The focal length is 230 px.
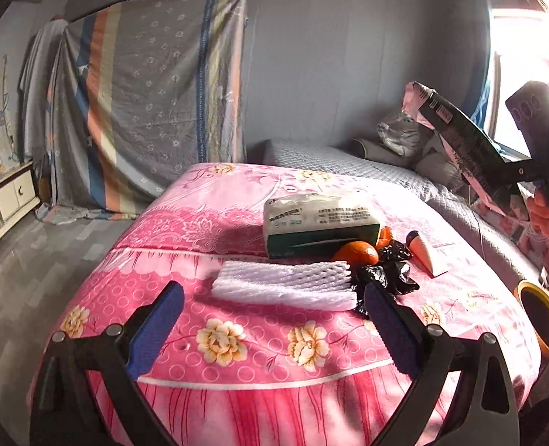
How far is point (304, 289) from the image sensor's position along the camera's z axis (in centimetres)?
23.5

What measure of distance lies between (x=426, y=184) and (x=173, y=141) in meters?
1.731

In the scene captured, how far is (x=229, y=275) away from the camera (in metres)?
0.249

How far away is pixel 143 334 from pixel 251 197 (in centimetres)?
41.5

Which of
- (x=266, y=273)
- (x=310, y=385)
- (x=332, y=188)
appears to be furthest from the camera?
(x=332, y=188)

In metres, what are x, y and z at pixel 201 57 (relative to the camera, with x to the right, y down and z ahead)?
(-0.443, -0.997, 1.058)

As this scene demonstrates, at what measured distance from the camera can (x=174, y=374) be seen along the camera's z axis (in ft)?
0.482

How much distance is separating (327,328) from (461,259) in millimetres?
333

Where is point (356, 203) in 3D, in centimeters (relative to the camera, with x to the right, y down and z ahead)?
(11.5, -2.7, 30.4)

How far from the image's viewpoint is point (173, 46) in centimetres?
98.4

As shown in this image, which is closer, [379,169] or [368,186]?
[368,186]

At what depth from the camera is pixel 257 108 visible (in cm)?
173.6

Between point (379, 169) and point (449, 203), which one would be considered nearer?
point (449, 203)

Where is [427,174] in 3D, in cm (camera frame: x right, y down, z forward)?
(128.4, -39.5, 156.1)

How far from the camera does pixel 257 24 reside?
1.338m

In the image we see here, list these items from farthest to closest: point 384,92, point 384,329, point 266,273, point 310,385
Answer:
point 384,92 → point 266,273 → point 310,385 → point 384,329

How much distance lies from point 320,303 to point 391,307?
13.9cm

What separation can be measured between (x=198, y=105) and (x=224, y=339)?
1.382 m

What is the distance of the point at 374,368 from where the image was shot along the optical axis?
0.166 meters

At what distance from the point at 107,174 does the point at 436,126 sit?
70.37 inches

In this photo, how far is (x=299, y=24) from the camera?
136.4 cm

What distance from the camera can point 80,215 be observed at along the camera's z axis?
1259 millimetres

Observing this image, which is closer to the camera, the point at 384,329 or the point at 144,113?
the point at 384,329
